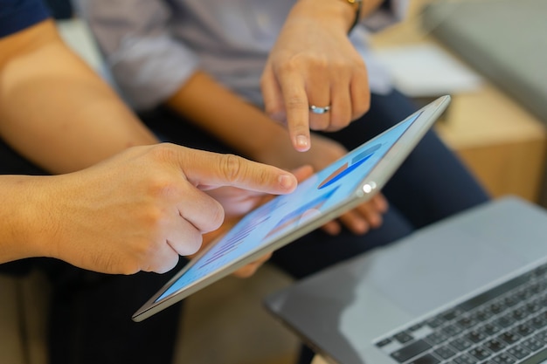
Work out how long the tablet at (301, 209) is.
Probably 23.5 cm.
Tell me the distance from the viewpoint to the tablet at (301, 209).
That's 60.6 cm.
